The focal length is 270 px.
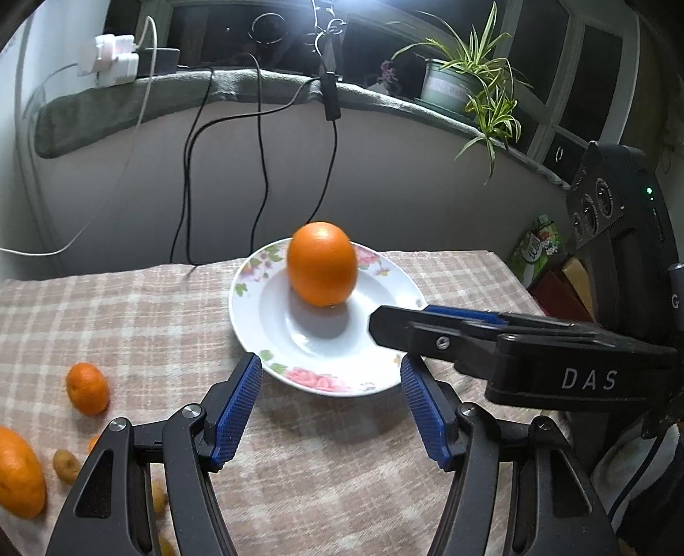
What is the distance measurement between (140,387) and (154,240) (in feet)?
0.916

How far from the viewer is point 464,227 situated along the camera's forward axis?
0.586 meters

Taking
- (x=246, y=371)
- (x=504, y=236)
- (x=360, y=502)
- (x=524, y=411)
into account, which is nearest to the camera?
(x=246, y=371)

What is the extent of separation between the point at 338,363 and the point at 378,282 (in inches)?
4.05

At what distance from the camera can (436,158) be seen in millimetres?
433

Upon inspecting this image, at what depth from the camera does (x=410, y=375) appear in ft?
0.328

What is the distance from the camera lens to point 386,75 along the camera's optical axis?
2.818ft

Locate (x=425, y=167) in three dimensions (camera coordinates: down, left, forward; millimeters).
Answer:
(-196, -148, 439)

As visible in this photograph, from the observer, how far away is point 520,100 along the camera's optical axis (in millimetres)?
1062

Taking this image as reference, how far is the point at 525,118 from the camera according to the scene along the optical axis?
1.218 metres

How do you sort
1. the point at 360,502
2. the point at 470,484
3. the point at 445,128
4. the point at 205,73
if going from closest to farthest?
1. the point at 470,484
2. the point at 360,502
3. the point at 205,73
4. the point at 445,128

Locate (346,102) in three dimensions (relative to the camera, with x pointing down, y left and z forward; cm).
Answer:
(-24.0, -0.8, 31.6)

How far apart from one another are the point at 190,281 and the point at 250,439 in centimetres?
16.5

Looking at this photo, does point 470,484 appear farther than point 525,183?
No

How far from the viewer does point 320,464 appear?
0.503 feet

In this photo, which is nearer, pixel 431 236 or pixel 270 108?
pixel 270 108

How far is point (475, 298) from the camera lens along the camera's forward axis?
0.338 metres

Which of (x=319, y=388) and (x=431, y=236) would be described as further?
(x=431, y=236)

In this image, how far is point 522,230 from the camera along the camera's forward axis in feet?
2.266

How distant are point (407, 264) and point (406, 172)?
0.608 ft

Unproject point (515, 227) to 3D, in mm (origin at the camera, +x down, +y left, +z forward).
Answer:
(-151, -505, 665)

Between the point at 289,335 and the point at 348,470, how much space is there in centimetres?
11.8

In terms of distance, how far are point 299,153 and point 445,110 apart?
0.299 meters
